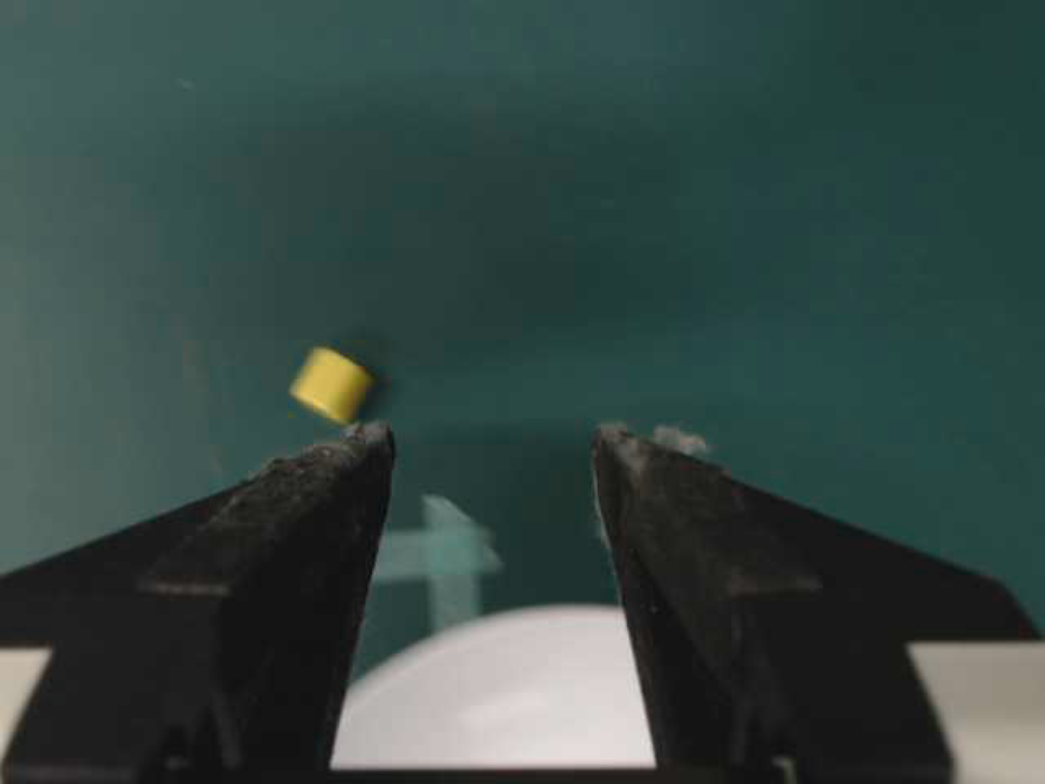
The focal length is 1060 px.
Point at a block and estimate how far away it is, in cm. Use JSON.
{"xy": [332, 384], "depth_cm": 26.2}
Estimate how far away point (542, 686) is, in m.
0.25
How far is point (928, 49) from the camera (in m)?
0.32
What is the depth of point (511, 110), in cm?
30.2
